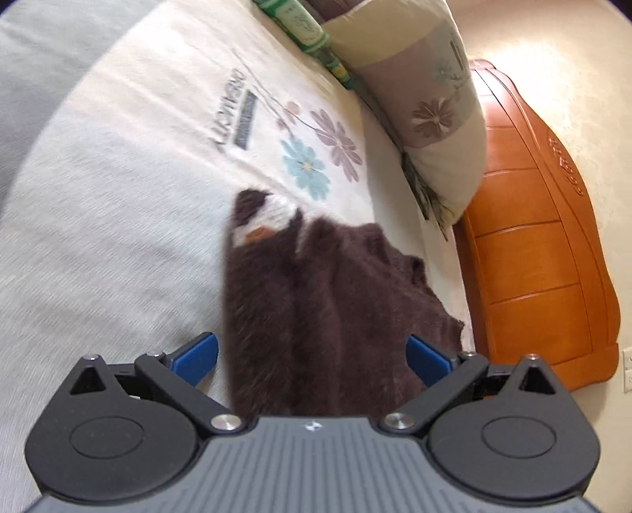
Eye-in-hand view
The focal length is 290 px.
Camera-wise, the point at (532, 373) or the point at (434, 142), which is closer? Answer: The point at (532, 373) is nearer the lens.
Quick one: depth of the point at (382, 40)? Answer: I'd estimate 15.6 inches.
How distant is the point at (434, 142) from the point at (105, 97)? Answer: Close to 24.7 inches.
Find the depth of the point at (105, 97). Answer: Depth: 4.3 inches.
From where this photo was taken, how far away is the point at (482, 171)? Answer: Depth: 28.1 inches.
Work out how far the point at (83, 282) is from the camera's viewpoint. Answer: About 3.6 inches.
distance camera the point at (122, 445) Answer: Maybe 1.7 inches.
distance the point at (83, 282) and the point at (122, 445) Answer: My estimate is 3.1 inches.
